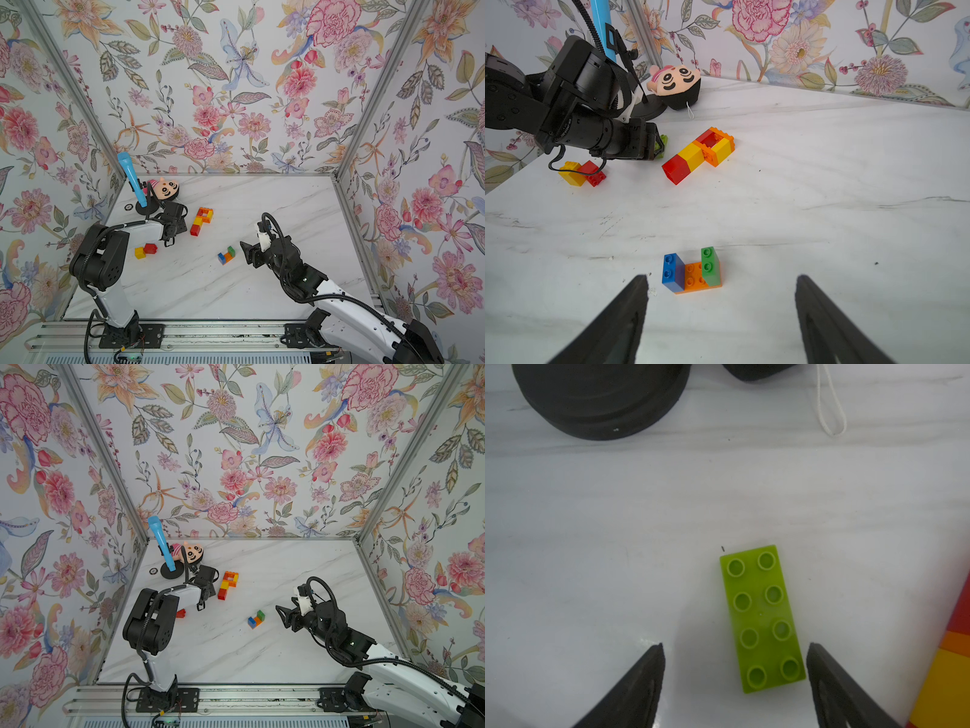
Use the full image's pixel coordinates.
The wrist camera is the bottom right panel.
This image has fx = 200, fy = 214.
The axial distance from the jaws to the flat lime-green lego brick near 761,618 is 1.3 cm.
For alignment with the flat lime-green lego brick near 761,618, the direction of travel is right.
